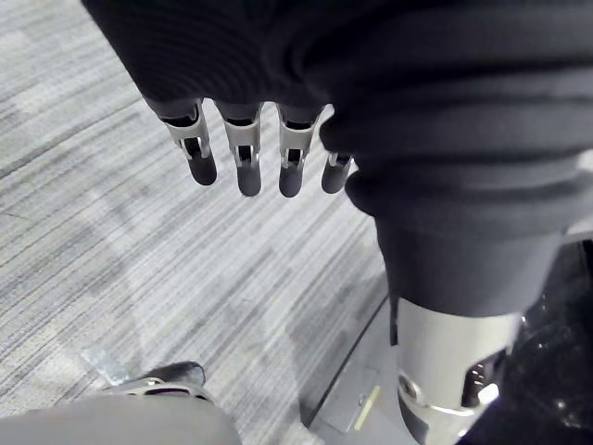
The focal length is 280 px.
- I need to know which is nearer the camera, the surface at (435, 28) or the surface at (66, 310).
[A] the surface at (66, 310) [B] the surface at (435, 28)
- B
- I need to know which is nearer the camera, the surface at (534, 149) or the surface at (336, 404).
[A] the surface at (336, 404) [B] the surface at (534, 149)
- B
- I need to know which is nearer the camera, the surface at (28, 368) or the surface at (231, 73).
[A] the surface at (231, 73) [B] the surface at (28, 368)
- A
